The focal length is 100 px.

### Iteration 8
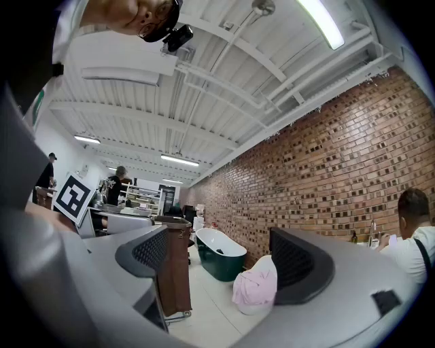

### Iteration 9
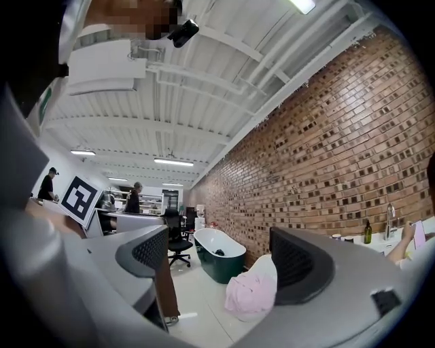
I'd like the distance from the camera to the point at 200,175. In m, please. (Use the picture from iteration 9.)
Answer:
4.56
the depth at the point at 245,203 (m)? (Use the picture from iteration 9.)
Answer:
1.68
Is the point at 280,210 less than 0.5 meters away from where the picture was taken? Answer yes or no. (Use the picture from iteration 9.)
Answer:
No.
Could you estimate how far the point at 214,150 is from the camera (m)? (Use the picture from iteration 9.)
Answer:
3.21
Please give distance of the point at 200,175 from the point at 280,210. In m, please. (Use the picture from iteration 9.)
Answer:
3.85
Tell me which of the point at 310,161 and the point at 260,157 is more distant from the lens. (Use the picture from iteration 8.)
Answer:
point at 260,157
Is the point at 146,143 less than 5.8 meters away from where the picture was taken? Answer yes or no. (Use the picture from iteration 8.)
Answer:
Yes.
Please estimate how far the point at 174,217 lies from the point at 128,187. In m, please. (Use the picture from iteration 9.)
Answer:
5.25
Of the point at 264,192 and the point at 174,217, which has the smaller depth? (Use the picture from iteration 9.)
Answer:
point at 264,192
